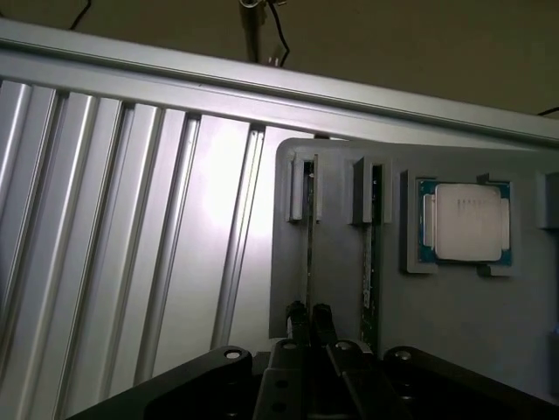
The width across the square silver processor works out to 50 millimeters.
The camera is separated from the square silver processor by 195 millimeters.
